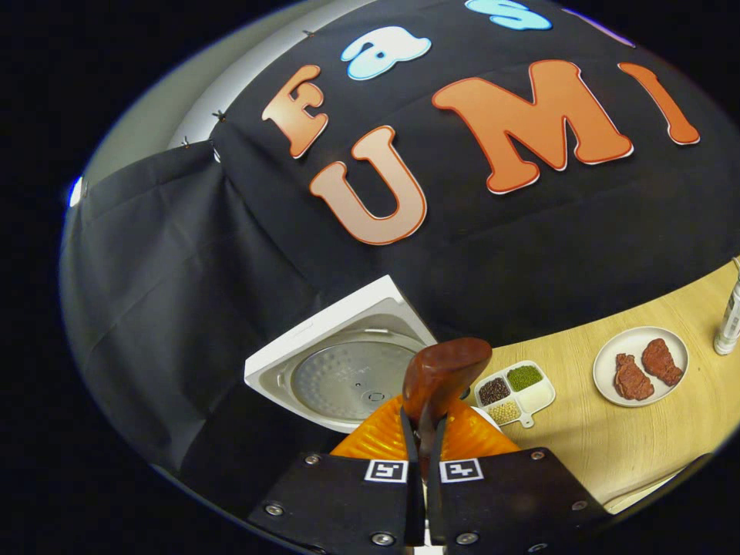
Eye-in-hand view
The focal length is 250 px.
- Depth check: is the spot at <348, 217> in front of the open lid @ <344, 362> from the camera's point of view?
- No.
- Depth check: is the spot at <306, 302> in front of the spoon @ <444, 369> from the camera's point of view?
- No.
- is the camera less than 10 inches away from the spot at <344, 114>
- No.
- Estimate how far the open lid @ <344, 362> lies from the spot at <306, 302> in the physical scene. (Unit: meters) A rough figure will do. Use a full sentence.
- Measured in 3D, the distance from the spot at <306, 302> to the open lid @ <344, 362> is 0.64 meters.
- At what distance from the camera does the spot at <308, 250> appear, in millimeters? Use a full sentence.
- The depth of the spot at <308, 250> is 831 millimeters.
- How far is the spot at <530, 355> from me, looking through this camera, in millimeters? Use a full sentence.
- Seen from the camera, the spot at <530, 355> lies at a depth of 474 millimeters.
